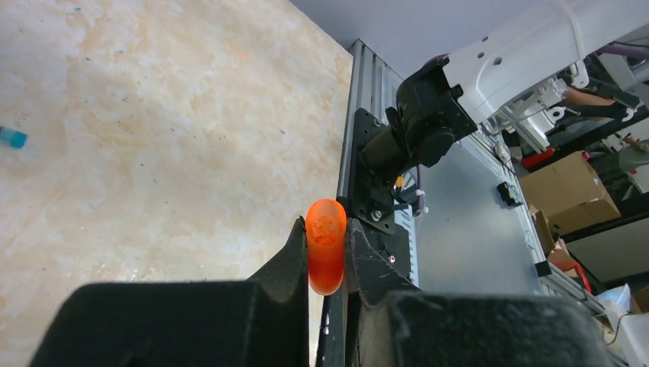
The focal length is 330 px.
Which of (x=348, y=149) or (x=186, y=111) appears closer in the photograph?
(x=186, y=111)

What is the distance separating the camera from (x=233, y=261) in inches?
10.29

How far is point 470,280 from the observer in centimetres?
48.1

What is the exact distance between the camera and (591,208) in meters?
3.12

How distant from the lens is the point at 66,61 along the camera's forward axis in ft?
0.81

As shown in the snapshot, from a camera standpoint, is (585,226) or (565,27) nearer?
(565,27)

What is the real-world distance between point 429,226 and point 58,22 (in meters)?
0.46

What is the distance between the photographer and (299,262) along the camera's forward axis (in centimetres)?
9.5

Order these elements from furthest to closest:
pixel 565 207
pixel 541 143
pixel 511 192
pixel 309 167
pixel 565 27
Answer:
pixel 565 207
pixel 541 143
pixel 511 192
pixel 309 167
pixel 565 27

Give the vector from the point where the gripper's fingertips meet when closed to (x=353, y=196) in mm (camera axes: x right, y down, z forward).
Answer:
(27, -5, 235)

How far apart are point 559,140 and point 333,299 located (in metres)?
4.61

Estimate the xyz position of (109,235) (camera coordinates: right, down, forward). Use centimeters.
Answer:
(-14.3, 3.4, 21.2)

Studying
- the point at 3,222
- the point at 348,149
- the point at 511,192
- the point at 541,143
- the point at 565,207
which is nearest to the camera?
the point at 3,222

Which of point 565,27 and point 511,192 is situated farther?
point 511,192

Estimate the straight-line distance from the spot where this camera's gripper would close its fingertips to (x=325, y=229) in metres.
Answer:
0.03

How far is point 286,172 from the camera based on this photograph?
34.6cm

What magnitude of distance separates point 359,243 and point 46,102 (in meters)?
0.25

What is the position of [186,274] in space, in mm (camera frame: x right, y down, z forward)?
(-101, 65, 233)

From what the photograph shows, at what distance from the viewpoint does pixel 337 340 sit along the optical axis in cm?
28.6

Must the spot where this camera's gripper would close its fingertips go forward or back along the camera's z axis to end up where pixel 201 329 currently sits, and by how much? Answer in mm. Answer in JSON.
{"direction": "back", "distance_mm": 117}

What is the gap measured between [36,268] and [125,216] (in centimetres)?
5.5

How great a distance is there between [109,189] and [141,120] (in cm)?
6.8

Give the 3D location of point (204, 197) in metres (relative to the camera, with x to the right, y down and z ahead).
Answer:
(-0.103, 0.012, 0.271)

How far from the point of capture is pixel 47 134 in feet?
0.71

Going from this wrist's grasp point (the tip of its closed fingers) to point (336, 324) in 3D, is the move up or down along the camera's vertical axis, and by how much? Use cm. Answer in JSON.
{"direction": "down", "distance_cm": 10.7}

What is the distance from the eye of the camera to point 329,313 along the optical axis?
0.970ft

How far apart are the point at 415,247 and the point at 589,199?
350.6 centimetres
